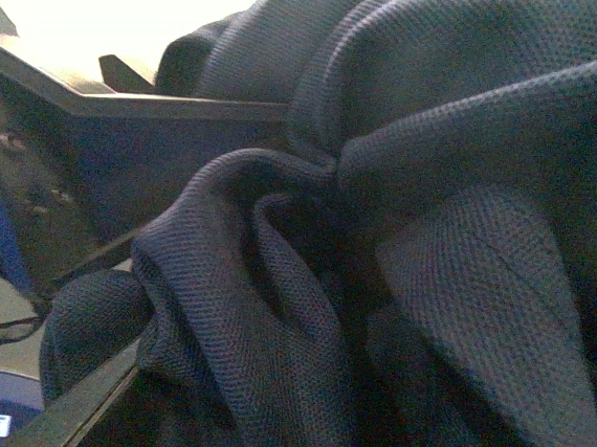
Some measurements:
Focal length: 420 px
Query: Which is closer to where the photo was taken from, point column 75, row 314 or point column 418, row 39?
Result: point column 418, row 39
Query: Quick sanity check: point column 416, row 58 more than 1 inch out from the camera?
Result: yes
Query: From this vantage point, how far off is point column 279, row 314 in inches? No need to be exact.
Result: around 3 inches
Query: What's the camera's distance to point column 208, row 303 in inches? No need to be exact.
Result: around 3 inches
